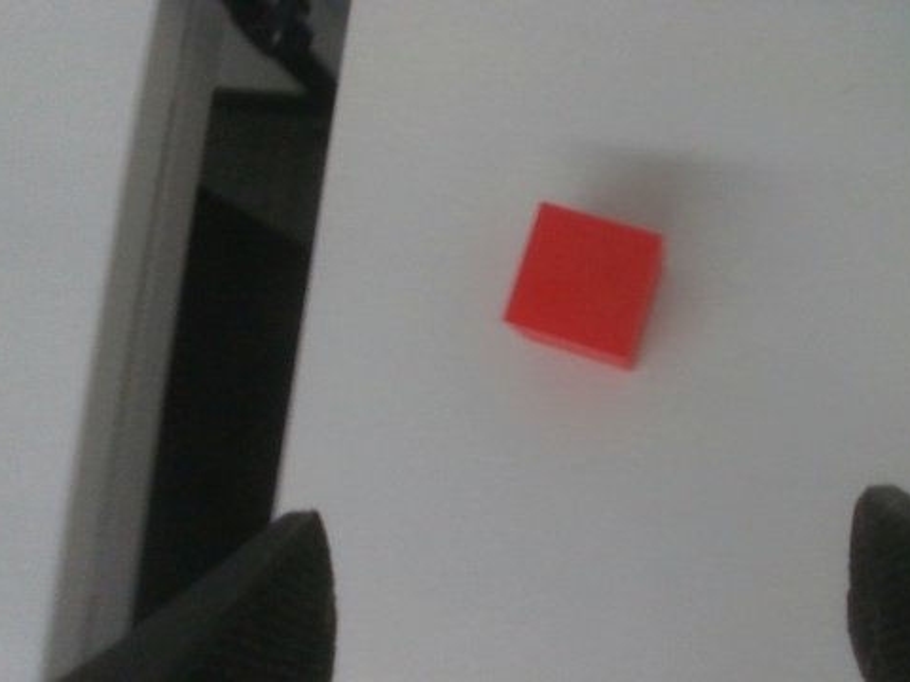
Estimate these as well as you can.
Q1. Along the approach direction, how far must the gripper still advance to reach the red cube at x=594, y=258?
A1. ~21.2 cm

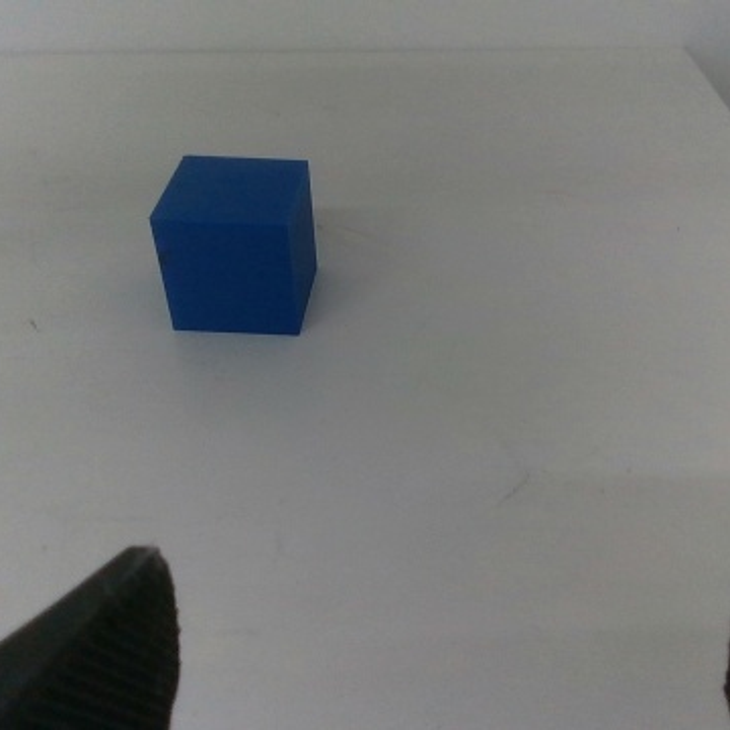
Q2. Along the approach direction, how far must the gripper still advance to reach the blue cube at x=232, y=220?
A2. ~23.2 cm

